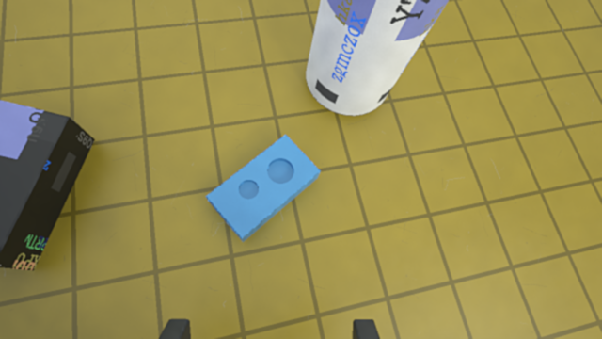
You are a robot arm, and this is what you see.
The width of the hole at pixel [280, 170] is 2 centimeters.
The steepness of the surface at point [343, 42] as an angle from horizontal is 90 deg.
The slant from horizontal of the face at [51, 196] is 90 deg.
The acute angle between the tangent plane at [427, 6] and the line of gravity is 0 deg.
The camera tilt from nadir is 20 deg.
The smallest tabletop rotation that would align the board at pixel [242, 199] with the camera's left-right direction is 42 deg.
